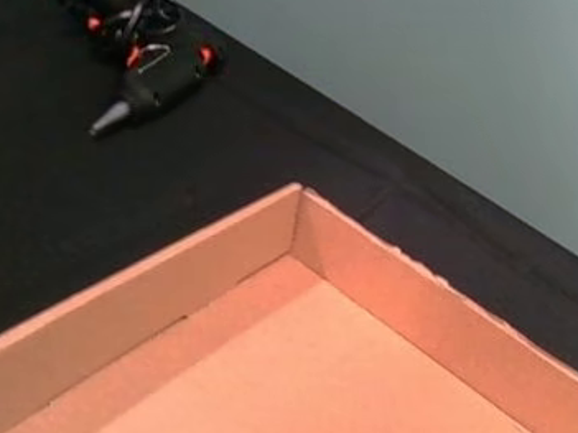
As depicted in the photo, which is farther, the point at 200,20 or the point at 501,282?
the point at 200,20

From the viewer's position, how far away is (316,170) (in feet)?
1.244

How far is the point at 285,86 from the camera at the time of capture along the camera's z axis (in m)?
0.447

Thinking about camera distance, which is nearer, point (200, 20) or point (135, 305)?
point (135, 305)

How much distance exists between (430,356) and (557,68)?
1.397 ft

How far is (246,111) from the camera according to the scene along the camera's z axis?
41.5 centimetres

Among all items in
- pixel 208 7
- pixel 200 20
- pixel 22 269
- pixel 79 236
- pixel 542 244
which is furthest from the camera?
pixel 208 7

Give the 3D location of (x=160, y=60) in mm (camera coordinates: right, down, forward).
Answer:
(-74, -91, 398)

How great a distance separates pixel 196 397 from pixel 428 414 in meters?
0.094

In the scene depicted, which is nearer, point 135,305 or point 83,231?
point 135,305

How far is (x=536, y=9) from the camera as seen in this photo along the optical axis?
59.7 centimetres

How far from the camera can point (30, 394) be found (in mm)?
228

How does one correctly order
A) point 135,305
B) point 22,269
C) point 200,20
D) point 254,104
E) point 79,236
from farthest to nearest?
point 200,20 > point 254,104 > point 79,236 > point 22,269 > point 135,305

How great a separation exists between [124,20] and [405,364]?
26.3cm

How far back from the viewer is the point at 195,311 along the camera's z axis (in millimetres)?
281

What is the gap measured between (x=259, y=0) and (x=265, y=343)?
675 millimetres

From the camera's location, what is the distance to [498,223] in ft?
1.203

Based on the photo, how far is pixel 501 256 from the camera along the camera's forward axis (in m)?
0.346

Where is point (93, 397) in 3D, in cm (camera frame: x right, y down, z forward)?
(-7.1, 6.7, 24.2)

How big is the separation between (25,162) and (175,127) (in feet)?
0.274

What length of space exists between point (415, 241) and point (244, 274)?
101 mm

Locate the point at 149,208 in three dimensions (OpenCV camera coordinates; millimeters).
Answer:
(-68, -3, 332)

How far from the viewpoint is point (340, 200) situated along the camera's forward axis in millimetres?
361
